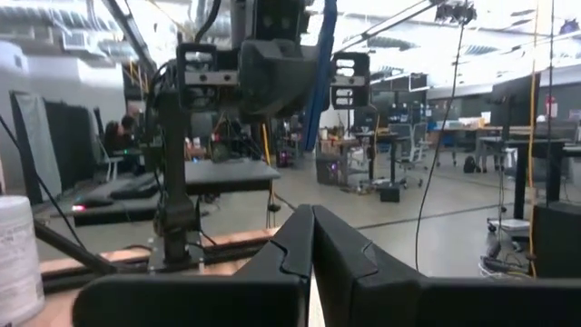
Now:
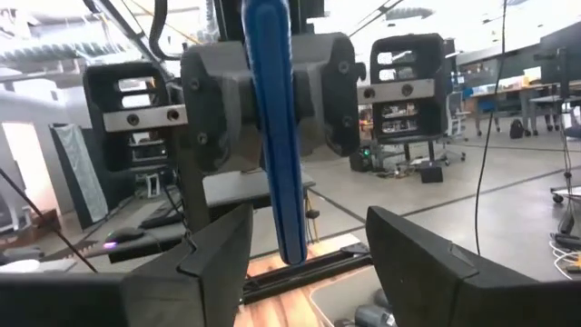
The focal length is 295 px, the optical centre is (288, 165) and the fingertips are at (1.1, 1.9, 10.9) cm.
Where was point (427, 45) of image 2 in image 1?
[360, 57]
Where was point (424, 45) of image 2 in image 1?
[359, 56]
